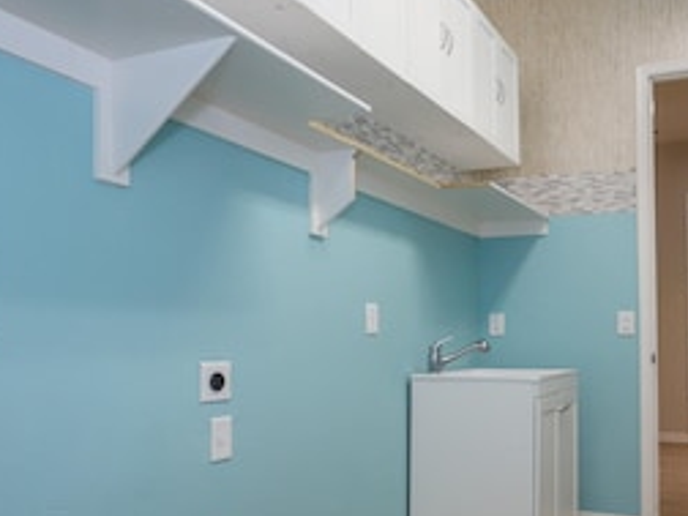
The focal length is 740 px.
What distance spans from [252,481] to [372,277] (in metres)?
1.02

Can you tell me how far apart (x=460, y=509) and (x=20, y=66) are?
224 cm

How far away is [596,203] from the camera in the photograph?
376 cm

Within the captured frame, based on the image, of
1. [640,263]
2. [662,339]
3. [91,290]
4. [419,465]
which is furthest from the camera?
[662,339]

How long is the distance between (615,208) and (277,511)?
2.40m

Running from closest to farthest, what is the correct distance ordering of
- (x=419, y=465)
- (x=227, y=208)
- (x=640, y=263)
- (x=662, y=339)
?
(x=227, y=208), (x=419, y=465), (x=640, y=263), (x=662, y=339)

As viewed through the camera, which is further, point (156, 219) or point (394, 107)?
point (394, 107)

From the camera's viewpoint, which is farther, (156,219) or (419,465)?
(419,465)

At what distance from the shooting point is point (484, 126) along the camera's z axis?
10.5ft

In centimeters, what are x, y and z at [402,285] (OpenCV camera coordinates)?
(25, 13, 310)

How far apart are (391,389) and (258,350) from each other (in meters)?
0.92

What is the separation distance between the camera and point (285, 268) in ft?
7.69

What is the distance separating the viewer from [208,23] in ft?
5.12

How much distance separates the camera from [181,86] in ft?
5.49

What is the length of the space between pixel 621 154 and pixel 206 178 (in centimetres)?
244

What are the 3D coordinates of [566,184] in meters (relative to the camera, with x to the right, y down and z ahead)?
(1.15, -0.35, 3.83)

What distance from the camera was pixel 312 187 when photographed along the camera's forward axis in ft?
8.24

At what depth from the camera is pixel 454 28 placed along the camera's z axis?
2.98 meters

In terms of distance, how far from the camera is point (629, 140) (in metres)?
3.72

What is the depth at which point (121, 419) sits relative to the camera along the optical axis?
5.59ft

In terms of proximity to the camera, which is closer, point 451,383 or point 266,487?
point 266,487

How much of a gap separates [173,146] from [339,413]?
1116 millimetres

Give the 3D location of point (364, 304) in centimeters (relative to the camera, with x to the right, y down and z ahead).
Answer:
(8, 19, 278)
